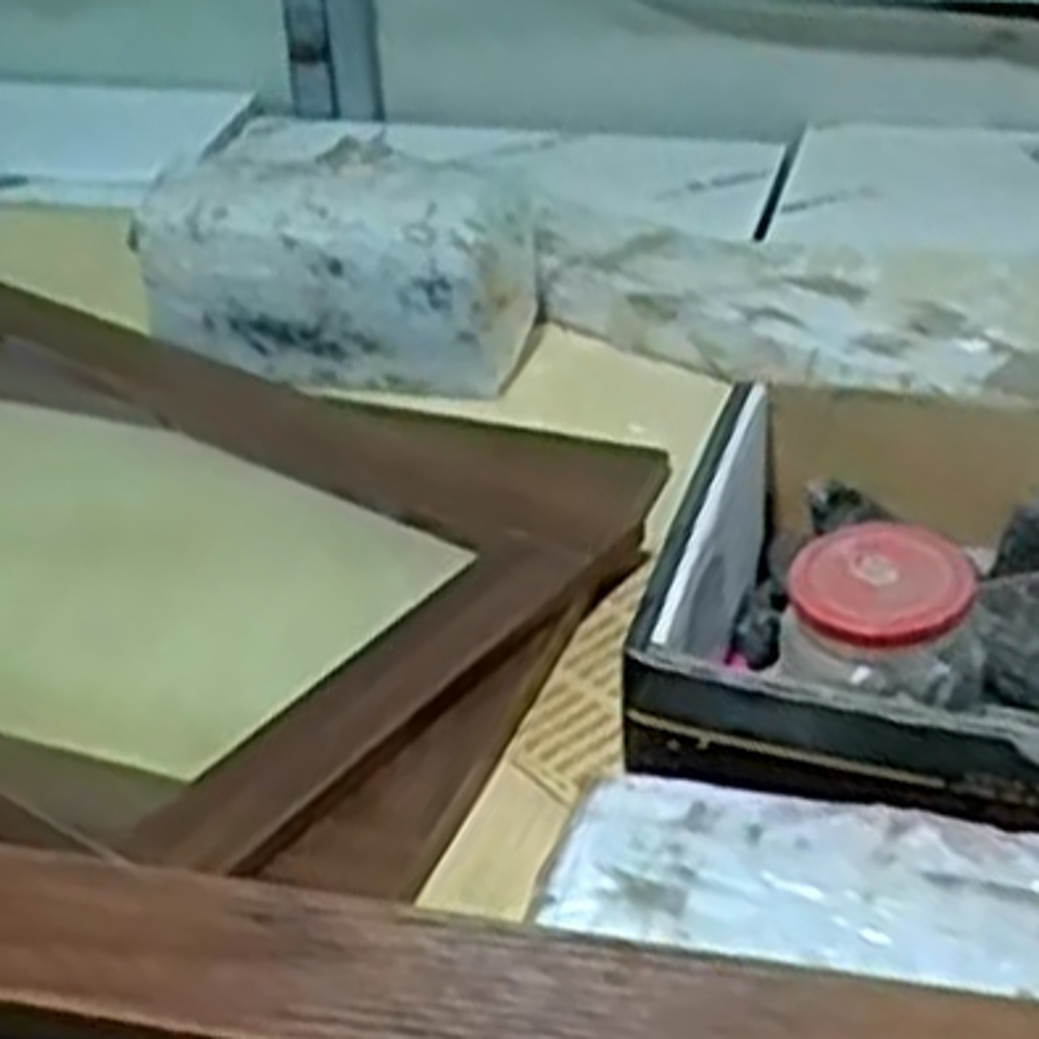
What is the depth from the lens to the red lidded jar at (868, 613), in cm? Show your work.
Edges: (777, 658), (984, 658)
Real size across the line of sight ≈ 7.6 cm
Size in the image = 984 - 777 = 207 px
Focal length ≈ 1880 px
Distance = focal length * real size / size in the image = 1880 * 7.6 / 207 = 69.0 cm
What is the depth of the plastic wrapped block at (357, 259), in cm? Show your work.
Edges: (129, 239), (535, 269)
Real size across the line of sight ≈ 23.2 cm
Size in the image = sqrt((535 - 129)^2 + (269 - 239)^2) = 407 px
Distance = focal length * real size / size in the image = 1880 * 23.2 / 407 = 107.2 cm
